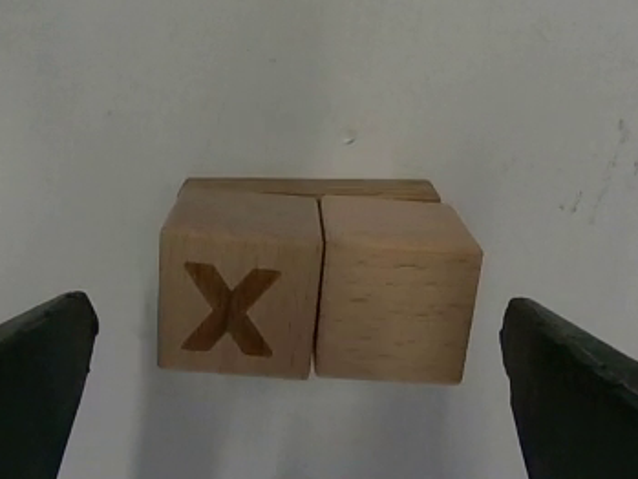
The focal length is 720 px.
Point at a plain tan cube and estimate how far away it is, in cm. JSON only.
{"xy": [404, 262], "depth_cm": 13.4}
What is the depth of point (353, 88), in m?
0.17
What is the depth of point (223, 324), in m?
0.14
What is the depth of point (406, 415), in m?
0.20
